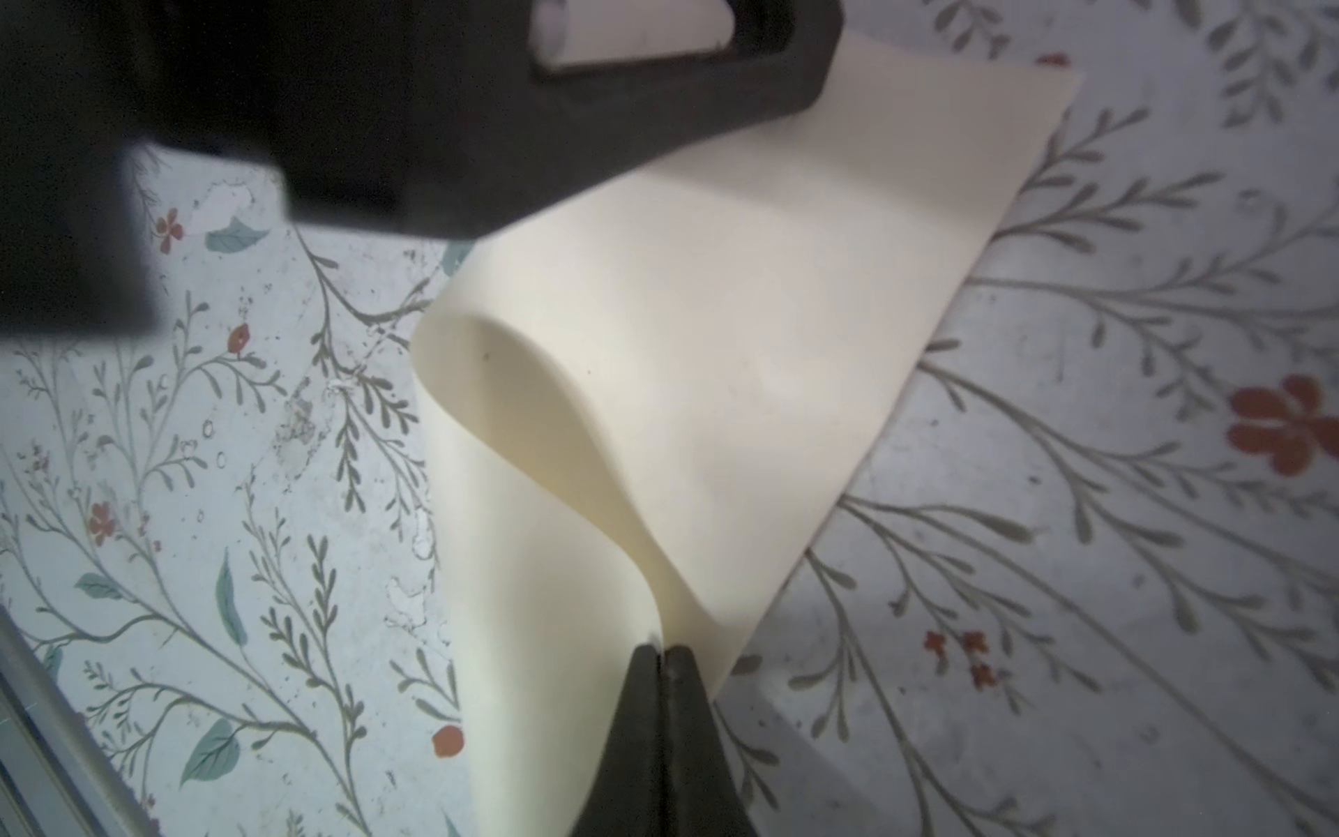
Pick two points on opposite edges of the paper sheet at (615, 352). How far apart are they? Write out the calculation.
Real size ≈ 10.0 cm
Edge pixels: (469, 261), (839, 493)
Apparent size = sqrt((839 - 469)^2 + (493 - 261)^2) = 437 px
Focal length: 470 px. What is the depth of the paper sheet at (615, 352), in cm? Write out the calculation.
Distance from the camera = focal length * real size / apparent size = 470 * 10.0 / 437 = 10.8 cm
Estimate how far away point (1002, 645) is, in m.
0.082
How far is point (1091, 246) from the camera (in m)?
0.079
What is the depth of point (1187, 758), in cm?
7.3
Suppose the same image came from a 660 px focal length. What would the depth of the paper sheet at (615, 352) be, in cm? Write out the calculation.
Distance from the camera = focal length * real size / apparent size = 660 * 10.0 / 437 = 15.1 cm
